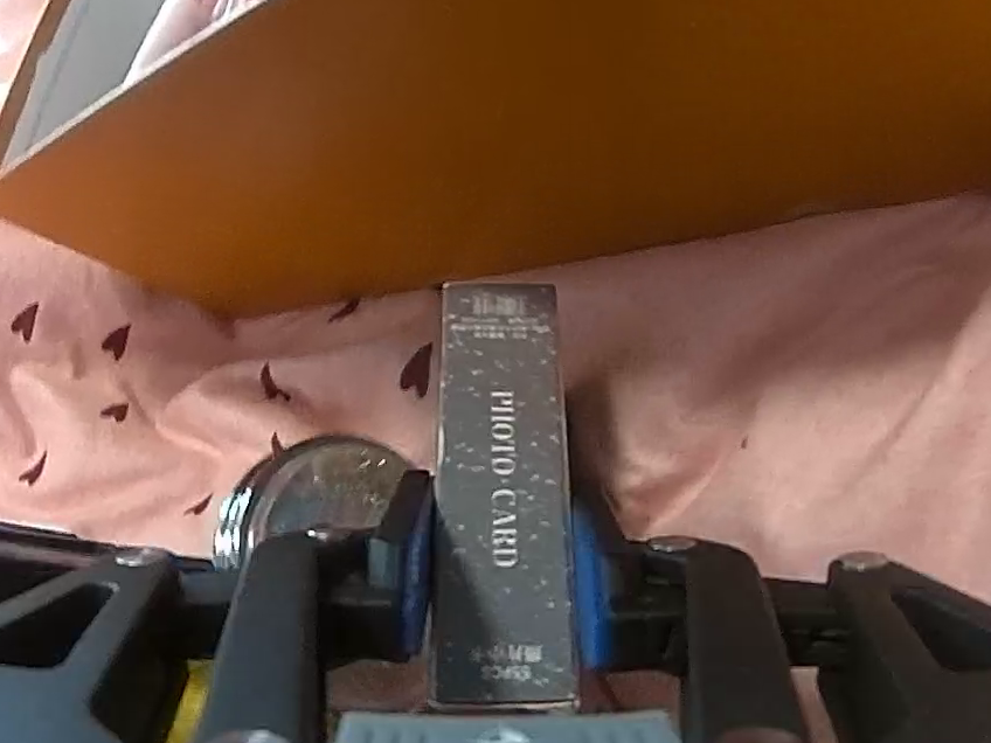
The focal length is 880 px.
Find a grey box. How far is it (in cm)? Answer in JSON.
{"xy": [504, 626], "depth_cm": 11.6}
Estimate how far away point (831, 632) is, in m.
0.078
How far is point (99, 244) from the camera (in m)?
0.268
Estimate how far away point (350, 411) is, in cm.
25.4
